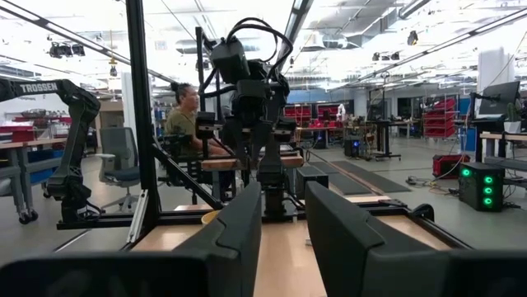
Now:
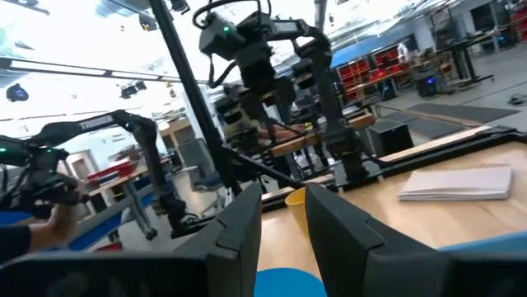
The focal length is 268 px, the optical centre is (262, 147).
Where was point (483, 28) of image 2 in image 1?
[403, 115]
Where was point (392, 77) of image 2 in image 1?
[327, 130]
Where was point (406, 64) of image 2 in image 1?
[341, 123]
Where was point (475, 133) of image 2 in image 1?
[378, 200]
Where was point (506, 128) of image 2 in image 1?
[400, 202]
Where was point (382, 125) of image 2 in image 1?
[308, 170]
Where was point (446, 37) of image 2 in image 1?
[376, 112]
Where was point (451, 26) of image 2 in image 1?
[382, 105]
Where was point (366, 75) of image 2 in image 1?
[306, 121]
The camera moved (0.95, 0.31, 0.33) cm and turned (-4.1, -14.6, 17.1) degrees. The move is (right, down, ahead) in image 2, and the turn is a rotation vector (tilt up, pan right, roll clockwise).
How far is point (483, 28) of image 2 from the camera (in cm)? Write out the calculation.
Same point in image 1: (403, 115)
Lens distortion: small
With the camera's turn undone = (403, 115) rotated by (4.1, 14.6, -17.1) degrees = (485, 27)
Parallax in x = 485 − 483 = 2 px, too small to triangulate
Depth by eye ≈ 479.7 cm
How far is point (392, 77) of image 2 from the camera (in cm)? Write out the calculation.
Same point in image 1: (327, 130)
Lens distortion: small
With the camera's turn undone = (327, 130) rotated by (4.1, 14.6, -17.1) degrees = (394, 77)
Parallax in x = 394 − 392 = 2 px, too small to triangulate
Depth by eye ≈ 516.5 cm
